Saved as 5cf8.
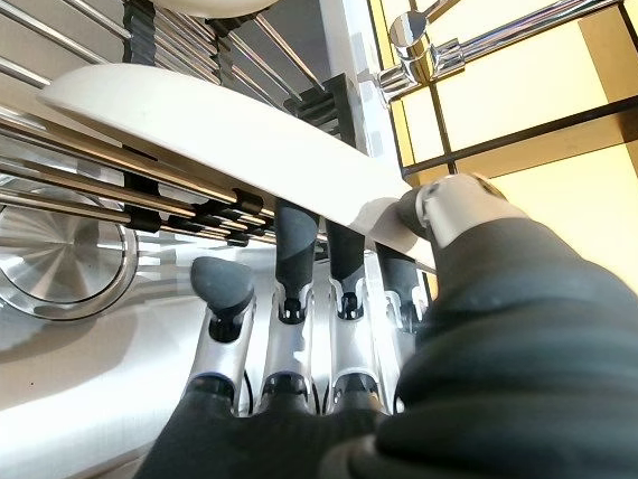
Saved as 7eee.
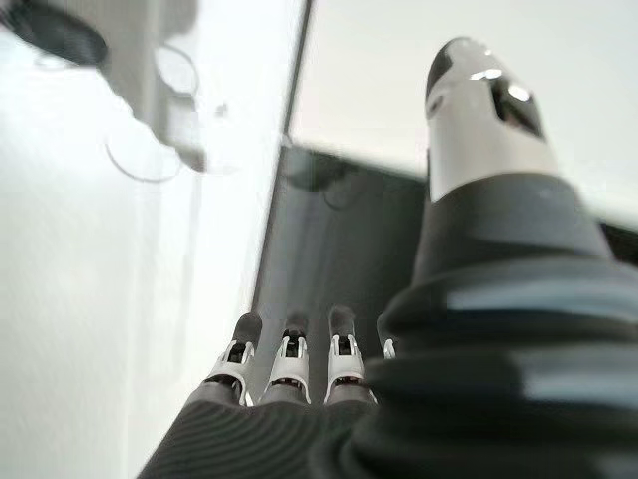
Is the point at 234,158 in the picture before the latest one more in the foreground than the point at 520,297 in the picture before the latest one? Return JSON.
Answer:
{"estimate": false}
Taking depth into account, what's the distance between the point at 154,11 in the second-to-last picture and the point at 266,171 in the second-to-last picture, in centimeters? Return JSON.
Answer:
{"estimate_cm": 21.6}
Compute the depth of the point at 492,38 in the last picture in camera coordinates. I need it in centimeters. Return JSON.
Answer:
{"estimate_cm": 25.7}
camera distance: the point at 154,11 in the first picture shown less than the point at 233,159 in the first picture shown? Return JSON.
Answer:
{"estimate": false}
